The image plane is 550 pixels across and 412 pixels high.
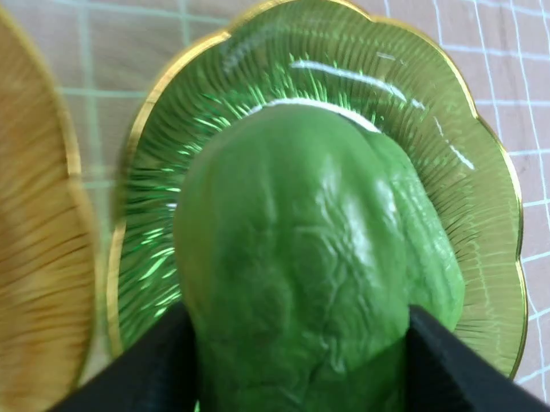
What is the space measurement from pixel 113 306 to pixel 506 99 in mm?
367

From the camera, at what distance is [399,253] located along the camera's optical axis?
98mm

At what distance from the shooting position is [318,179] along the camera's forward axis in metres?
0.093

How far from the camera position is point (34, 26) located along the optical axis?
0.229 m

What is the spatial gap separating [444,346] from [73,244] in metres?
0.154

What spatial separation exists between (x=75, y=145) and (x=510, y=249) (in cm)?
26.5

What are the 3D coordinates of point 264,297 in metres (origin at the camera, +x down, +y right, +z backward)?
(0.016, -0.002, -0.090)

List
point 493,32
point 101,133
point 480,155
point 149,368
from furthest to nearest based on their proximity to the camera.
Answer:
point 493,32, point 480,155, point 101,133, point 149,368

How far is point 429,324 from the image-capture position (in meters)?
0.102

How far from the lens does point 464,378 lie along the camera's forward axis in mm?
83

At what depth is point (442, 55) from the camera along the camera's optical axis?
0.306m

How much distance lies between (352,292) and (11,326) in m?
0.154

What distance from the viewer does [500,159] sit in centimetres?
32.4

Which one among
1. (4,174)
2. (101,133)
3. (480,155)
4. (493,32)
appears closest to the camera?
(4,174)

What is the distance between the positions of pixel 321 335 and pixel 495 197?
0.274 metres

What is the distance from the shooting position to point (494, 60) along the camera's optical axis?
432 millimetres

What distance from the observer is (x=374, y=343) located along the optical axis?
0.305ft

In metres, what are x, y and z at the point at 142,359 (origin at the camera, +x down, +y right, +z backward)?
(0.026, -0.023, -0.088)

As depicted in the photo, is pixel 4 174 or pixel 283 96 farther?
pixel 283 96

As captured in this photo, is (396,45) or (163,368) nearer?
(163,368)

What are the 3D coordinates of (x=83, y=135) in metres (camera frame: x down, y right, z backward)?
(-0.031, -0.085, -0.233)

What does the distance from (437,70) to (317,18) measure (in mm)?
86

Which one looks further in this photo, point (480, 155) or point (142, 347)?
point (480, 155)
